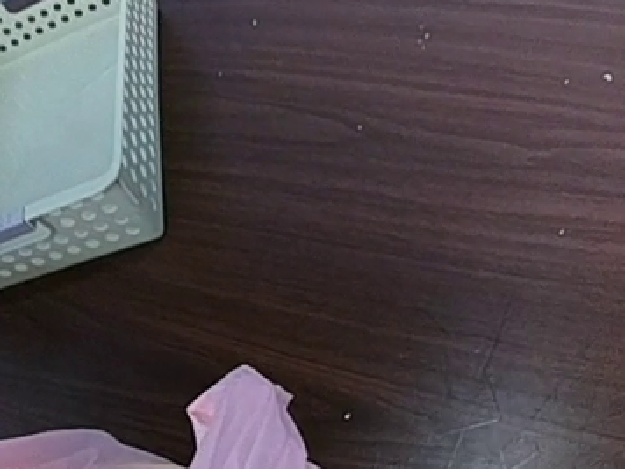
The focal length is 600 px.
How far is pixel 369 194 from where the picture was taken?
36.8 cm

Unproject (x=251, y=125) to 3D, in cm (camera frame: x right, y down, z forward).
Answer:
(-4.3, -7.7, 41.7)

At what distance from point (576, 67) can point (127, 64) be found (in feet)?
1.022

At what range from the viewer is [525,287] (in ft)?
1.037

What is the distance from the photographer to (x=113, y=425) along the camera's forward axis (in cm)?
32.6

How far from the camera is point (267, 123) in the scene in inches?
16.32

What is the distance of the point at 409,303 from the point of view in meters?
0.327

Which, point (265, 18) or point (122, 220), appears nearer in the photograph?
point (122, 220)

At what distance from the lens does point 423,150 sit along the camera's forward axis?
0.376 meters

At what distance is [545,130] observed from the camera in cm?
36.5

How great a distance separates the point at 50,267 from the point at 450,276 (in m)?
0.265

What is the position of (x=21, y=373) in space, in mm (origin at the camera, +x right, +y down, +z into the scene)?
(-195, 89, 358)

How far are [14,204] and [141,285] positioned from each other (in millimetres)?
150

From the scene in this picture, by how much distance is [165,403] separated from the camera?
1.072ft

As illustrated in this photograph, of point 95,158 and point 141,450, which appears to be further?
point 95,158

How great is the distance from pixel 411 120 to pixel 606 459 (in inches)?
9.53

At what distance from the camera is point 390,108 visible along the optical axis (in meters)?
0.399

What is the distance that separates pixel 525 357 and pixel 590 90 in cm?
19.9

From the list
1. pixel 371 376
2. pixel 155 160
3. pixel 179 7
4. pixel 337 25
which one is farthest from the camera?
pixel 179 7

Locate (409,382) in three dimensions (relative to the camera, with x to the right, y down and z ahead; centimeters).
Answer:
(5.2, 7.7, 30.4)

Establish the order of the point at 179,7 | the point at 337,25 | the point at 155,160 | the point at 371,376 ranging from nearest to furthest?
the point at 371,376 → the point at 155,160 → the point at 337,25 → the point at 179,7

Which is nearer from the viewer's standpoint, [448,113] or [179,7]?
[448,113]

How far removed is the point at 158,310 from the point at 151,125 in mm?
137
